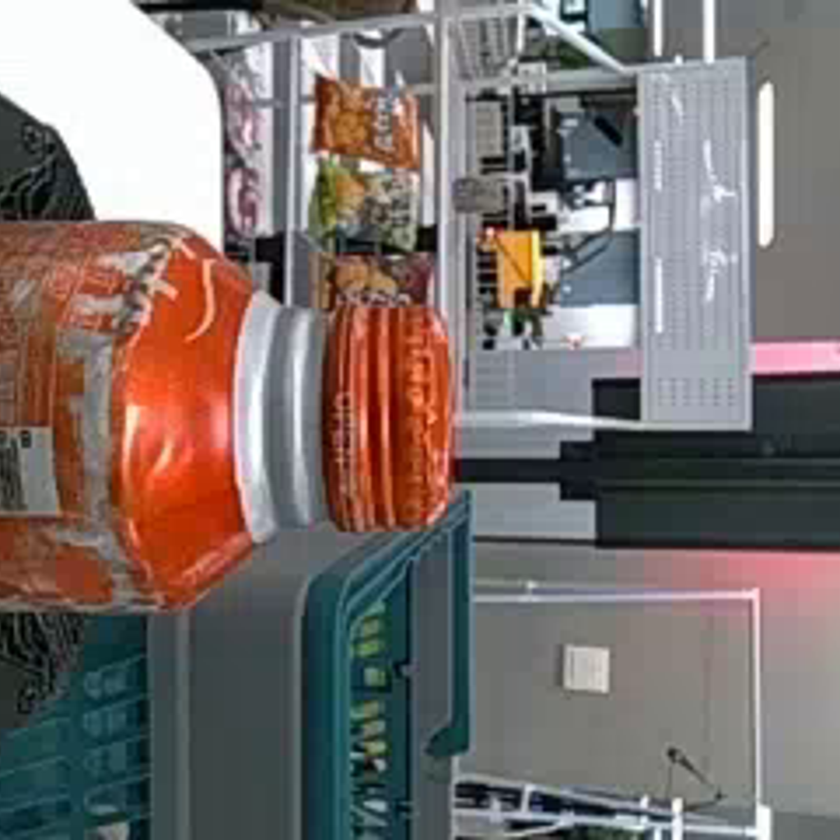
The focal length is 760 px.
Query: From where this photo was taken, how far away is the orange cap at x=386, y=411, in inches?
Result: 5.0 in, roughly.
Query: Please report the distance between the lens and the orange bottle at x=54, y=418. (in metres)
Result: Its depth is about 0.111 m.
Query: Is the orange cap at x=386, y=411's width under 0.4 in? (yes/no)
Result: no
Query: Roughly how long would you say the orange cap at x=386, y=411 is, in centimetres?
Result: Approximately 3.8 cm.
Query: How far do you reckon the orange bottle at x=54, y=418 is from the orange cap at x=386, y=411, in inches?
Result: The distance is about 2.0 in.
